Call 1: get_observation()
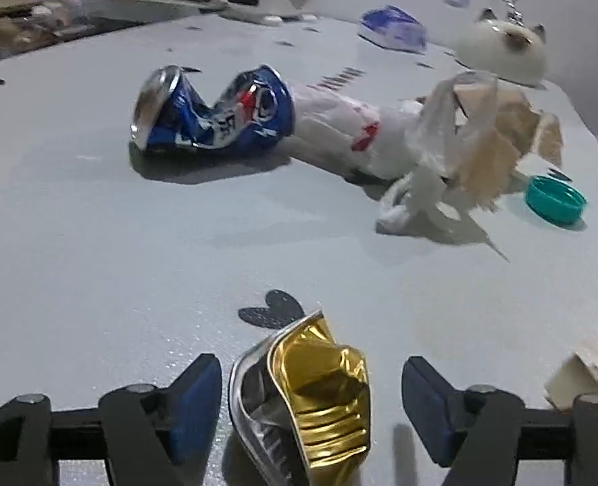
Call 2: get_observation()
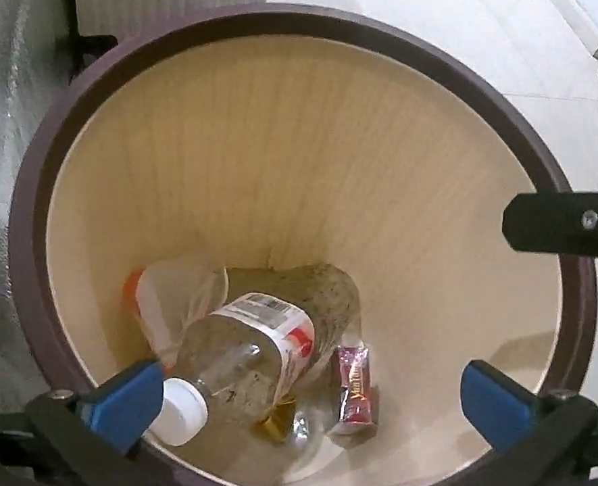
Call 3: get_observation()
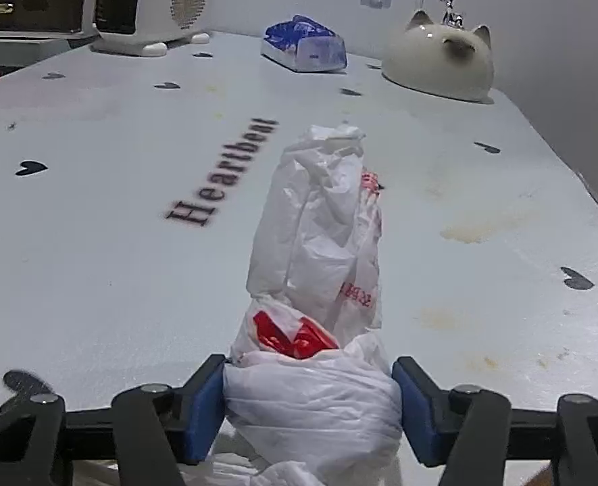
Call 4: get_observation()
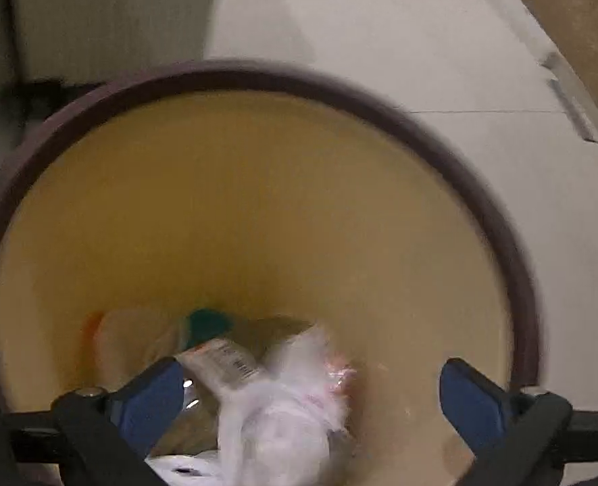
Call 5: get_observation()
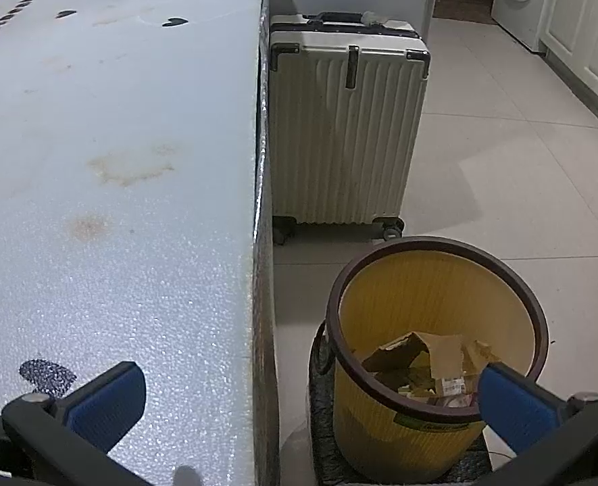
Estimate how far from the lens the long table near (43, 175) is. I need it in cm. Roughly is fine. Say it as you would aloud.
twenty-nine centimetres
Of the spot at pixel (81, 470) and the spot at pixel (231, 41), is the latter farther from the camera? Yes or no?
yes
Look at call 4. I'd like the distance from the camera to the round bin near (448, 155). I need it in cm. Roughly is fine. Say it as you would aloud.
twenty-five centimetres
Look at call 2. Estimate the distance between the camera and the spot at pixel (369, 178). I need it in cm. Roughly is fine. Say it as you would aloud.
thirty-three centimetres
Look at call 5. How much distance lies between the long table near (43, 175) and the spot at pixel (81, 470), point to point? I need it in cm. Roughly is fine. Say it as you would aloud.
twenty-six centimetres
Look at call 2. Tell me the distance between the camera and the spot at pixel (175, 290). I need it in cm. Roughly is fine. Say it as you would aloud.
thirty-four centimetres
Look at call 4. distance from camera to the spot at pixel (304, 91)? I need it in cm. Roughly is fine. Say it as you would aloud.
twenty-six centimetres
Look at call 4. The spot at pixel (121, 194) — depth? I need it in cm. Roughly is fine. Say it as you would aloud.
twenty-seven centimetres
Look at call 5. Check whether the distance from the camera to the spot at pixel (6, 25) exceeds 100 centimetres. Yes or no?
no
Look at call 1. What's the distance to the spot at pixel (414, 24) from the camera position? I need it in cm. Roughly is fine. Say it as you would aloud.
eighty-three centimetres
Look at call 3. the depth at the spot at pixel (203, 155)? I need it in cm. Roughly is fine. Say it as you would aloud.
thirty-nine centimetres
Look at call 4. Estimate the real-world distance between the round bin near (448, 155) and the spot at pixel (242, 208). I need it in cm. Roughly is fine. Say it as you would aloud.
fourteen centimetres
